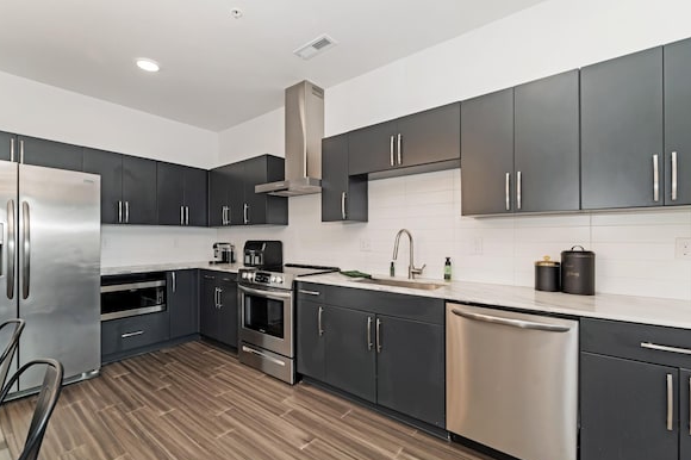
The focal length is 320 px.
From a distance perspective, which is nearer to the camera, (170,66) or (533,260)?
(533,260)

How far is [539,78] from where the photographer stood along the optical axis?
2.30m

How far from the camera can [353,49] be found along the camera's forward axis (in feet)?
9.11

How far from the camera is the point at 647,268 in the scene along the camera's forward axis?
1.95 meters

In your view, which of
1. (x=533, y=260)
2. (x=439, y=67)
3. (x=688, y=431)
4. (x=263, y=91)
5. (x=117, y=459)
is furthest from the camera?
(x=263, y=91)

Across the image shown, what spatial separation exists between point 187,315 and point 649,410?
159 inches

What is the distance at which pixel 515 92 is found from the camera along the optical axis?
84.7 inches

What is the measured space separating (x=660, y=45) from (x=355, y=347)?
2572 millimetres

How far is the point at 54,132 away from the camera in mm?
3270

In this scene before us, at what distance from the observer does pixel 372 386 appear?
7.89 ft

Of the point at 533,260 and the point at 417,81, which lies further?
the point at 417,81

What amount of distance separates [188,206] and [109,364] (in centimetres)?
196

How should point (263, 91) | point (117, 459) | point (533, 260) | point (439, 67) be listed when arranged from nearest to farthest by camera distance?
point (117, 459), point (533, 260), point (439, 67), point (263, 91)

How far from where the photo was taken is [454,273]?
2653mm

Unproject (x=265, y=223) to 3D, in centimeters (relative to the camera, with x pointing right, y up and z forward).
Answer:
(-94, 7, 369)

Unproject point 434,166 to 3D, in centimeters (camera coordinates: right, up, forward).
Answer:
(71, 51, 264)

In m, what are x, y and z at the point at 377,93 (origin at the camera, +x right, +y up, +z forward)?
(0.29, 1.30, 3.11)

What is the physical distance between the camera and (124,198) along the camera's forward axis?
351 cm

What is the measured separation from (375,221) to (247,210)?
164cm

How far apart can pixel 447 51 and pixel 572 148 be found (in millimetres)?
1333

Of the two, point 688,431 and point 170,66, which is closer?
point 688,431

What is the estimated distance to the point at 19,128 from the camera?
3.06 meters

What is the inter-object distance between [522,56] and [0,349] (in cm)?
444
